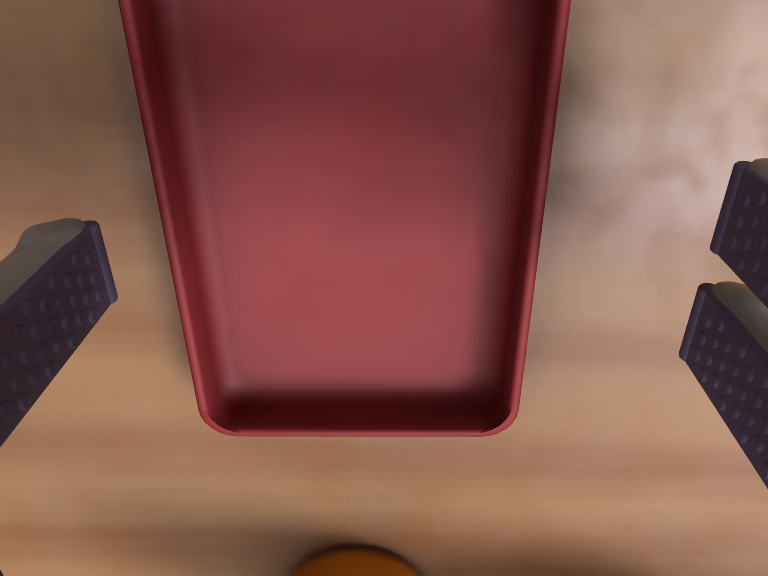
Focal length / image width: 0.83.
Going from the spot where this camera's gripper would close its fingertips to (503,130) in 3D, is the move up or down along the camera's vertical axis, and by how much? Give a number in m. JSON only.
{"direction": "up", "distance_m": 0.033}

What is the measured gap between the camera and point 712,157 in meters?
0.159

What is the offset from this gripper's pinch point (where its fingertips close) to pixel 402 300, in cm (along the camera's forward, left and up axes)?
(4.7, -0.1, -0.9)

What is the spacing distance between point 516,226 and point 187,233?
8.3 centimetres

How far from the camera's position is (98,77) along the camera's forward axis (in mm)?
151

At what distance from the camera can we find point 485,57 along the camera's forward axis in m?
0.145

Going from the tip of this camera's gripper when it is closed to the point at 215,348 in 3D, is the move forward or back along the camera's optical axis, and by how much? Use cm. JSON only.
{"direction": "forward", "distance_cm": 5.3}

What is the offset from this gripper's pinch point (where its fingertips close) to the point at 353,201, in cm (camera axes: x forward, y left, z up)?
(3.3, 1.2, 1.7)

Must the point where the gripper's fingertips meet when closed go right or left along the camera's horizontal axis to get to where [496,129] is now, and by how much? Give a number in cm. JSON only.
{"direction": "right", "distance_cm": 2.3}

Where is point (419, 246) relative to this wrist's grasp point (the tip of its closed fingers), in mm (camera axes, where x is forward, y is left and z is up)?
(39, -6, 6)

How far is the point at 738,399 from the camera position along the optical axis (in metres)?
0.116

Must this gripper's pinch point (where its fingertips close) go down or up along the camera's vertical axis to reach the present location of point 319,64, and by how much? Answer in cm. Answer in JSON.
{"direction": "up", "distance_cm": 4.6}

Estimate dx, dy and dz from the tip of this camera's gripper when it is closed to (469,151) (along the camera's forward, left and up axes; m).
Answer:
(0.026, -0.017, 0.028)

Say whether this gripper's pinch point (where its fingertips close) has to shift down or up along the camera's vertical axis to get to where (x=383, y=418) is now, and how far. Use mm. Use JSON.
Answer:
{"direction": "down", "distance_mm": 43}

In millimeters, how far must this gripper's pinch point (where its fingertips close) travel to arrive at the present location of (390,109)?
43

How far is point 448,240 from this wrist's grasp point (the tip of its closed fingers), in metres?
0.041

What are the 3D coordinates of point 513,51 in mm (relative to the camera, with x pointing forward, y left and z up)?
(145, -29, 54)

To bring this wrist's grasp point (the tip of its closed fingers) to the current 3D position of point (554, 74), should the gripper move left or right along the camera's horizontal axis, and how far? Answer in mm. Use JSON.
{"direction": "right", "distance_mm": 32}

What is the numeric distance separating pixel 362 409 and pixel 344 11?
10.9 centimetres

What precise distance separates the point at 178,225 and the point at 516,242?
84mm
